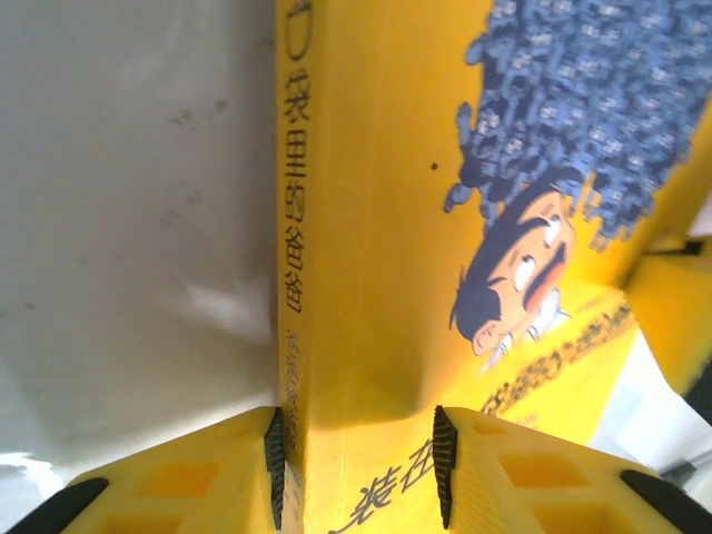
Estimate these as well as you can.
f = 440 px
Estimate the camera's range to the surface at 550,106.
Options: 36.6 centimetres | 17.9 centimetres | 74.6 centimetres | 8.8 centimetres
8.8 centimetres

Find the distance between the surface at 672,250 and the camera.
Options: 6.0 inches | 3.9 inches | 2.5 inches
6.0 inches

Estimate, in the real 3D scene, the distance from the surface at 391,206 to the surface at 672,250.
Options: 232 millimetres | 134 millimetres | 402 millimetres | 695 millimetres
134 millimetres

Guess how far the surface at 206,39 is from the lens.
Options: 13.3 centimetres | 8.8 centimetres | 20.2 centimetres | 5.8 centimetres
5.8 centimetres

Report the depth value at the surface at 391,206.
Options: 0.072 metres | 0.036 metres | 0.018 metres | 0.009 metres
0.072 metres

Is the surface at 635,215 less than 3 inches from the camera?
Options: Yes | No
No

